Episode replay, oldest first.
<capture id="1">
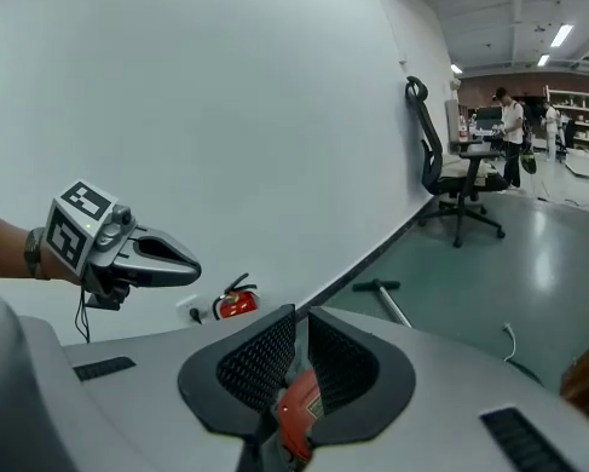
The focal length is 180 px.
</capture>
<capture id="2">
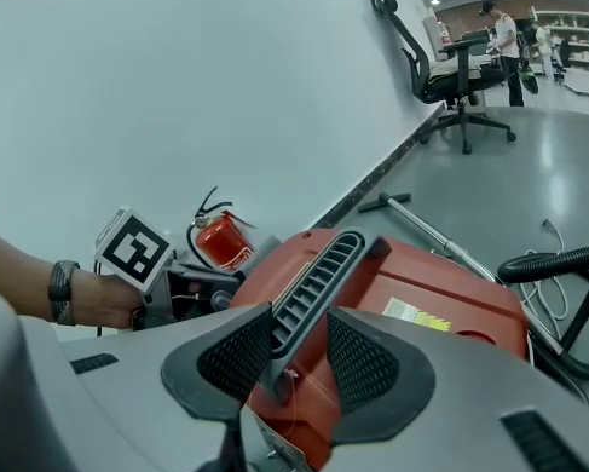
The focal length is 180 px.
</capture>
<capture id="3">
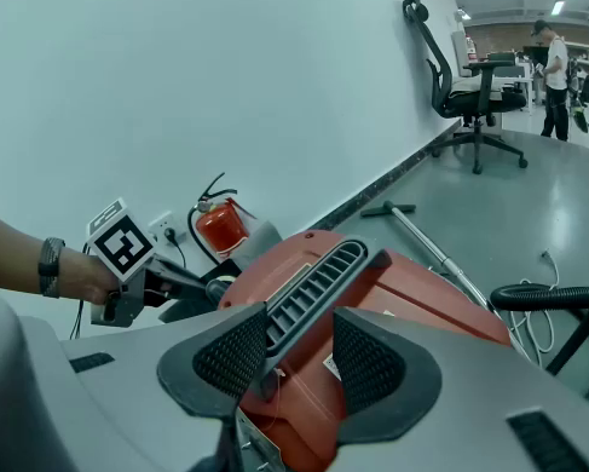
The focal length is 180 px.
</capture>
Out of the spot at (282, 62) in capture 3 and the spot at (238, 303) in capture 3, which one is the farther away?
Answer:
It's the spot at (282, 62) in capture 3.
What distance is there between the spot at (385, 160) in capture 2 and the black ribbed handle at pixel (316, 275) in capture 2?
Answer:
About 111.9cm apart.
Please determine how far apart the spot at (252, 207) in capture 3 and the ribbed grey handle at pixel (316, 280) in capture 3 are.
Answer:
58.0cm
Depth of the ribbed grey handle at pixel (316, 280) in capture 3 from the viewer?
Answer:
About 12.7cm.
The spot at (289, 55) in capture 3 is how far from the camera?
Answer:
Its depth is about 47.7cm.
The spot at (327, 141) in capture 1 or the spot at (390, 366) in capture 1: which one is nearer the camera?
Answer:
The spot at (390, 366) in capture 1 sits closer.
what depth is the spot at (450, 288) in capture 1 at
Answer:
That's 80.5cm.
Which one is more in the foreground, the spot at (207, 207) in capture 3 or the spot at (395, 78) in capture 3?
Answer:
Going with the spot at (207, 207) in capture 3.
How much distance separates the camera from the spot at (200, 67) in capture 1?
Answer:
Estimated at 40.6cm.
